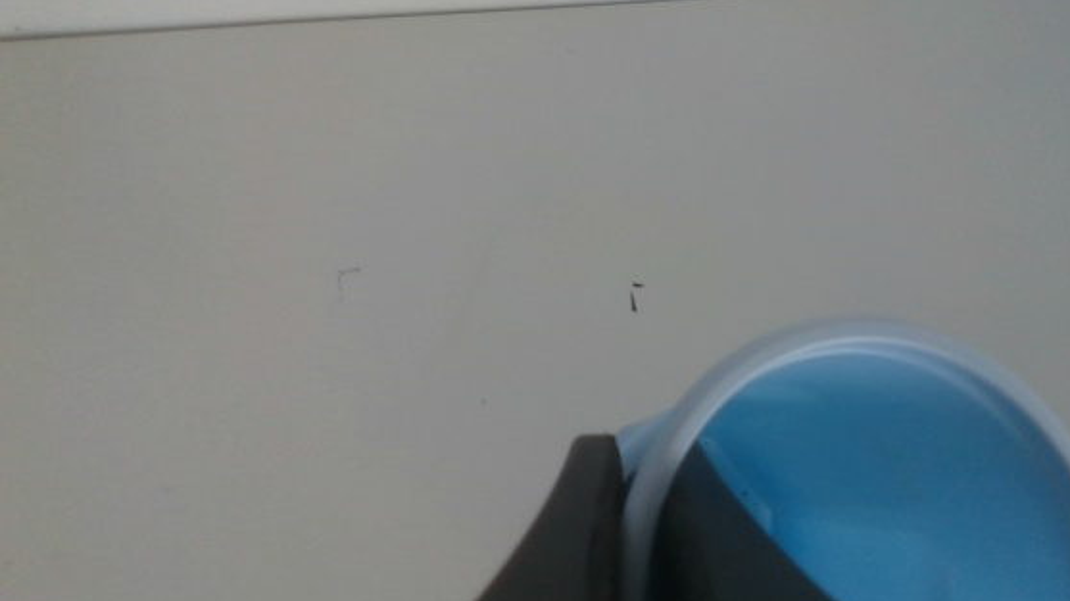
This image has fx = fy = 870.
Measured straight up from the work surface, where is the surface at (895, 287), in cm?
0.0 cm

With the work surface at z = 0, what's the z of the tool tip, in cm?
20.3 cm

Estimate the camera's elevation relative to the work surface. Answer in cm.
32.2 cm

